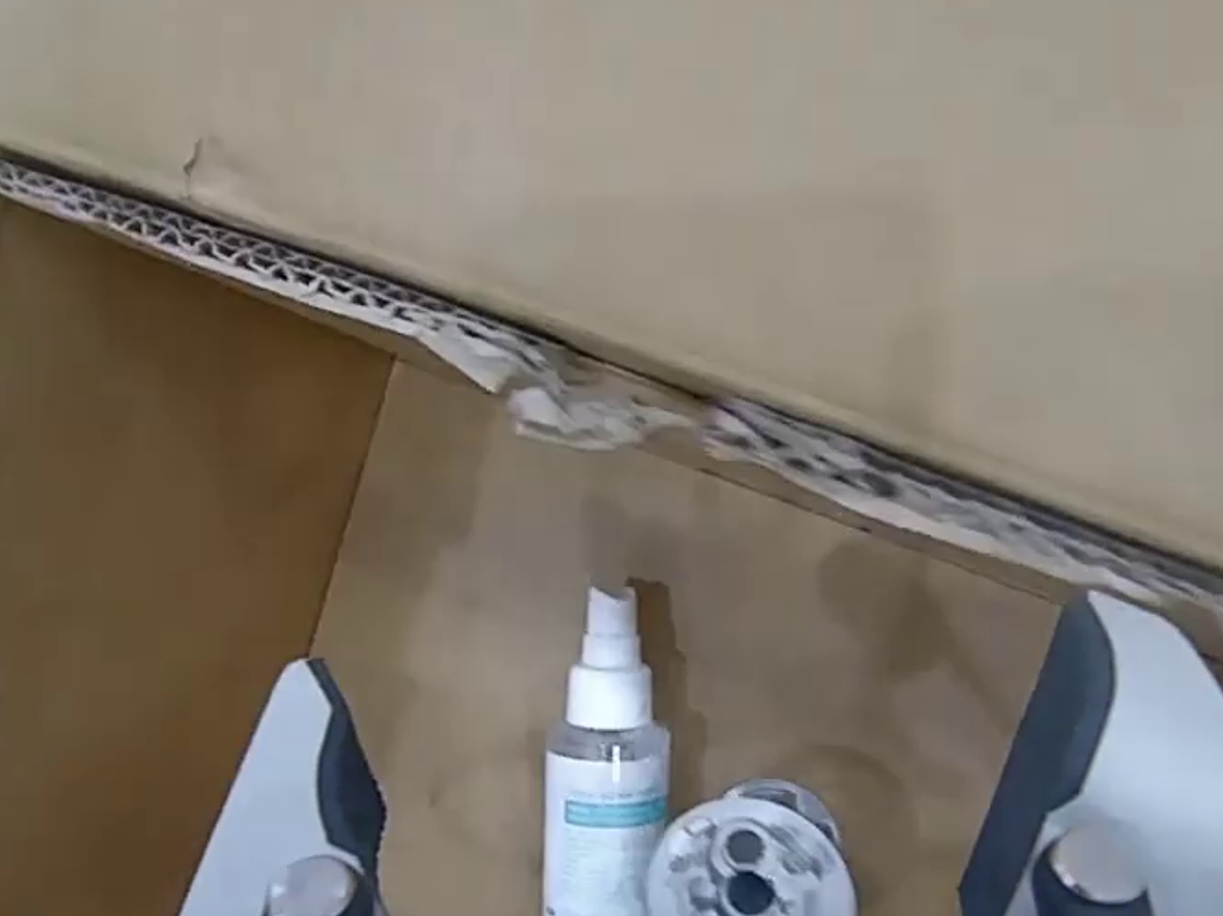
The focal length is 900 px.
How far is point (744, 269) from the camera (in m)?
0.13
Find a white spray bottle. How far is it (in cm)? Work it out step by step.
Position in the image: (609, 754)
Endpoints: (545, 806), (666, 809)
Span in pixels = √((666 - 545)² + (809 - 806)²) = 121 px
True span ≈ 3.6 cm
Distance = focal length × true span / span in pixels = 900 × 3.6 / 121 = 26.8 cm
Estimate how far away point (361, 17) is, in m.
0.14
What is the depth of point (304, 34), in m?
0.14
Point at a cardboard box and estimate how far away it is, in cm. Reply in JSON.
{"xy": [872, 143], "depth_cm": 12.1}
